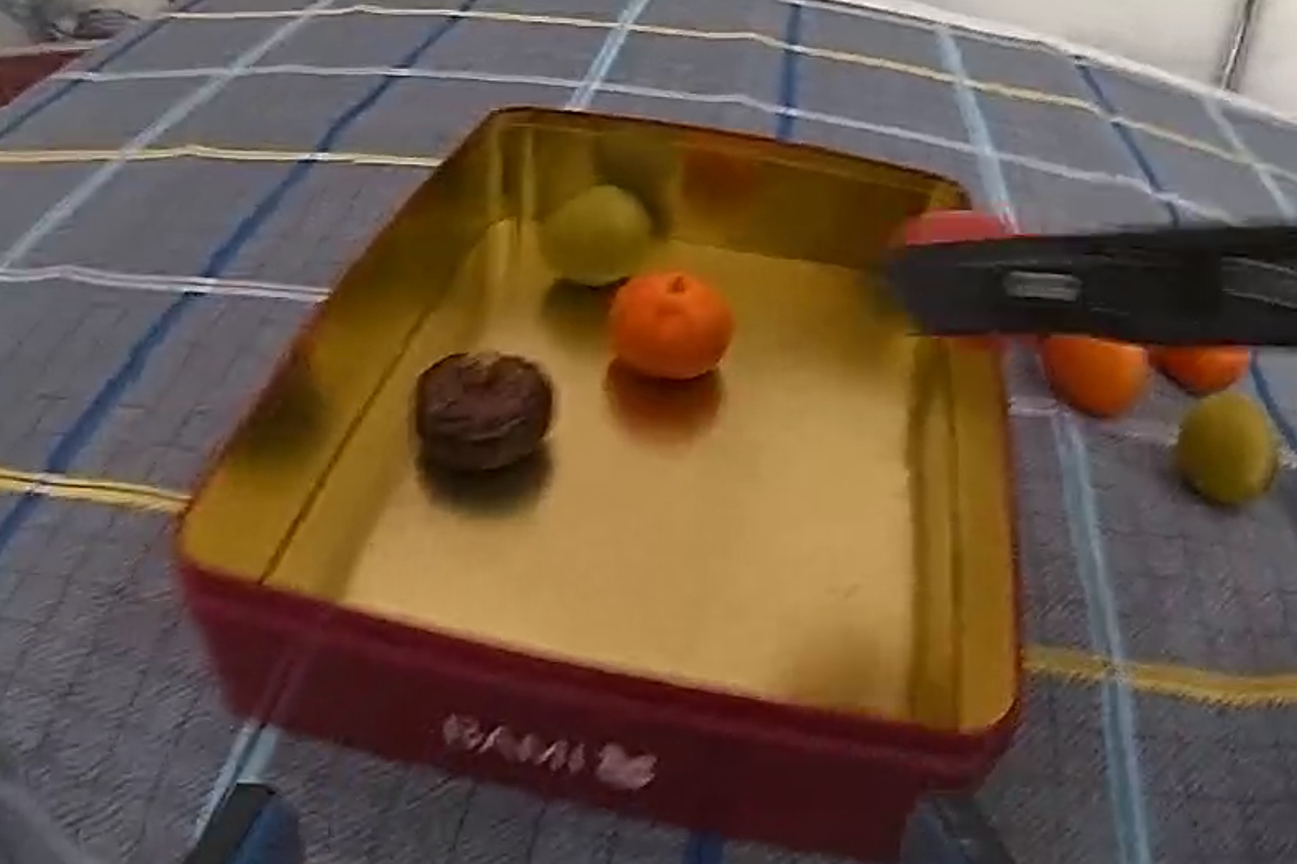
**Tell me if the orange fruit at (669, 319) would slide into a 60mm opening without touching the sides.**
Yes

**What's the depth to the green fruit at (595, 237)? Report lengths in mm. No need to be exact.**
333mm

**depth of the orange fruit at (669, 319)
Report lengths in mm. No need to be exact.**
299mm

